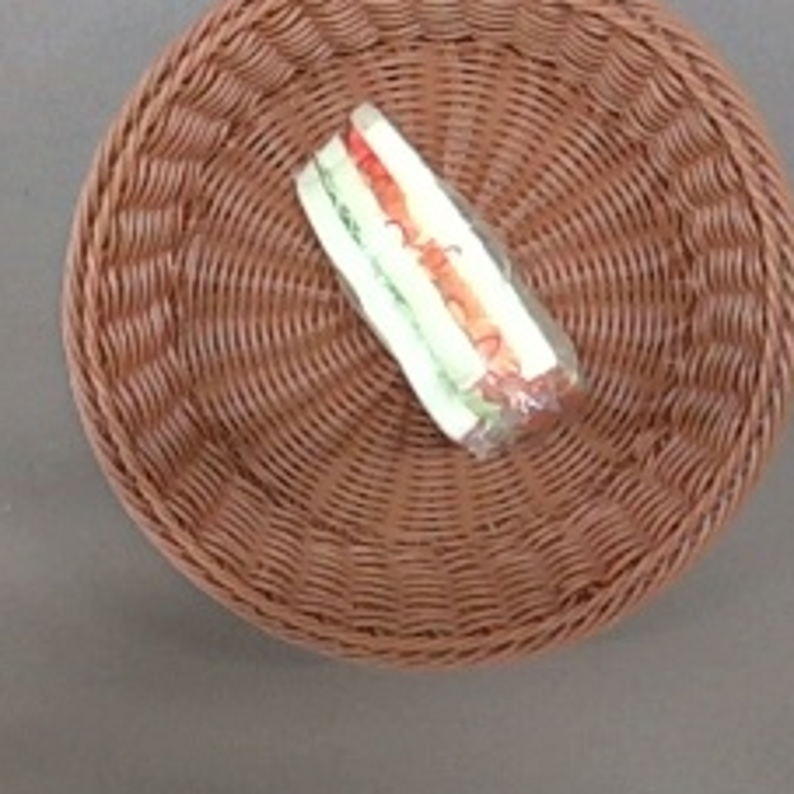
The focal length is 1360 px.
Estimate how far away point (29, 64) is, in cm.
57.3
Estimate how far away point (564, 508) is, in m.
0.592
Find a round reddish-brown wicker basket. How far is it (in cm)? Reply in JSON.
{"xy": [271, 445], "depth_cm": 59.1}
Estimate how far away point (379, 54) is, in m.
0.557
